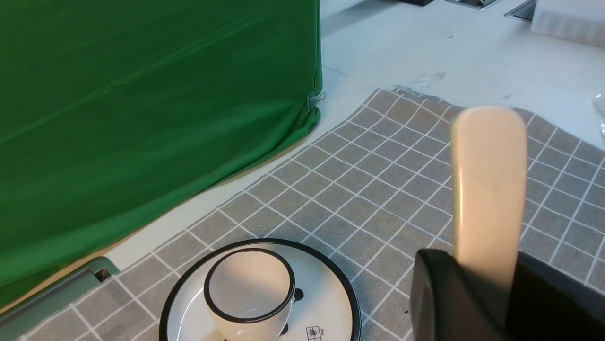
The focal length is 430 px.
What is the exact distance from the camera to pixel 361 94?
794 millimetres

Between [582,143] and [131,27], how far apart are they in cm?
66.6

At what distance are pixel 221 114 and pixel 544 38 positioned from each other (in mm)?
861

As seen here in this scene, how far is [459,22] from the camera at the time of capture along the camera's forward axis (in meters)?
1.096

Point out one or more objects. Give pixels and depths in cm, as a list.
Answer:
- spoon (488, 189): 10.2 cm

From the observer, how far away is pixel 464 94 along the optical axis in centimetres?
80.3

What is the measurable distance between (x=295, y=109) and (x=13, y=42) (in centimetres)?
38.7

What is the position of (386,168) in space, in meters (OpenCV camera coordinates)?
(0.121, -0.010, 0.623)

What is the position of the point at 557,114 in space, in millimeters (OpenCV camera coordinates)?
(443, -106, 749)

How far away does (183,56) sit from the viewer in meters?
0.482

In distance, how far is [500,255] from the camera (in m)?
0.103

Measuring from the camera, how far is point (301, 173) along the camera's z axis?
0.611 m

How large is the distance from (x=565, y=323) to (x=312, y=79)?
614mm

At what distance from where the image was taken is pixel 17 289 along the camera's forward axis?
1.428 feet

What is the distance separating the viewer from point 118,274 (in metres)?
0.468

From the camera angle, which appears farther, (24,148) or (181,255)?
(181,255)

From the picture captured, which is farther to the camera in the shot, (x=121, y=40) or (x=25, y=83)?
(x=121, y=40)

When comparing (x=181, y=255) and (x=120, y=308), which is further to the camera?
(x=181, y=255)
